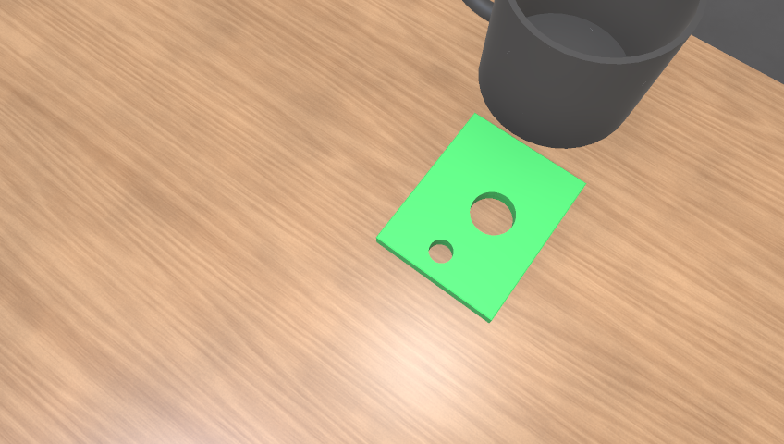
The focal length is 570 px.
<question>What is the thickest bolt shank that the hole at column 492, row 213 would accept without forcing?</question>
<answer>2.3cm.</answer>
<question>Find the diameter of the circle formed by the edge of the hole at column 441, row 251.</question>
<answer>1.2cm.</answer>
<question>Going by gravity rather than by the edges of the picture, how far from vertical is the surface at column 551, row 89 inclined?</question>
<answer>0°.</answer>
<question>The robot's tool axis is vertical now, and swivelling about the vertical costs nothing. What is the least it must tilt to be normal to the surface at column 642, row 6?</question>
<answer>90°.</answer>
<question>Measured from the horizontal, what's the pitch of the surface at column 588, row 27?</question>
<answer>1°.</answer>
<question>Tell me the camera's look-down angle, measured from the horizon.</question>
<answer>71°.</answer>
